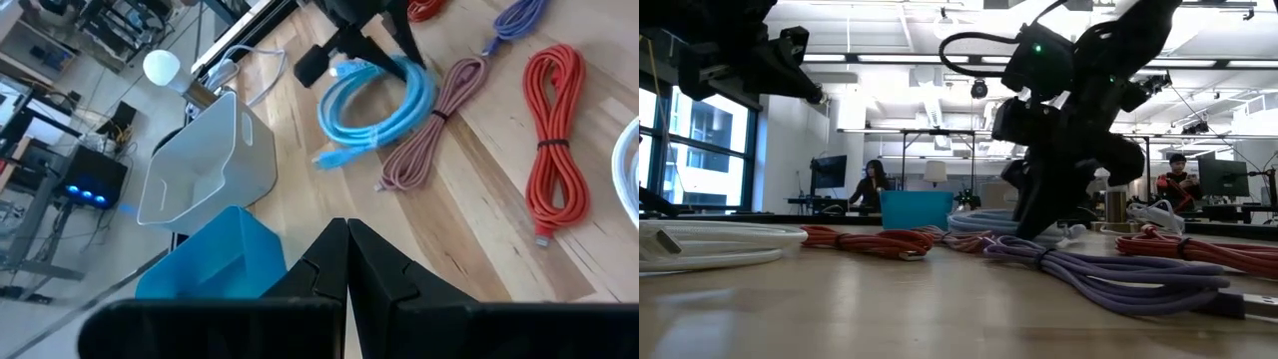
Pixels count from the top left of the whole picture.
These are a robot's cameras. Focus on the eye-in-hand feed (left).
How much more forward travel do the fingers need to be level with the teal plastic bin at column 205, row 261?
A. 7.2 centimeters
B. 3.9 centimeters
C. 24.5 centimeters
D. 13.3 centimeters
C
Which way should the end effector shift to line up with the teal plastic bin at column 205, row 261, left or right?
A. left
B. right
A
